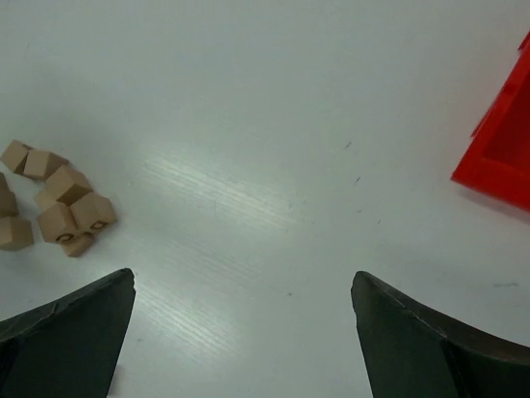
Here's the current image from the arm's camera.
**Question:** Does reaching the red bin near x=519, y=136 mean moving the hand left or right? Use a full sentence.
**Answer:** To line up with the red bin near x=519, y=136, the gripper must shift right.

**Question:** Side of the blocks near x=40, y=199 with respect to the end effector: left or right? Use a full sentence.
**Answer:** Aligning the TCP with the blocks near x=40, y=199 requires a shift to the left.

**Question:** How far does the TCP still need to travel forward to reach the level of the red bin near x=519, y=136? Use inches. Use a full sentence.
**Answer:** The axial distance from the jaws to the red bin near x=519, y=136 is 7.4 in.

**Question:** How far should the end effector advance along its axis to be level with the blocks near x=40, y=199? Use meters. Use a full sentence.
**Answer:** The axial distance from the jaws to the blocks near x=40, y=199 is 0.221 m.

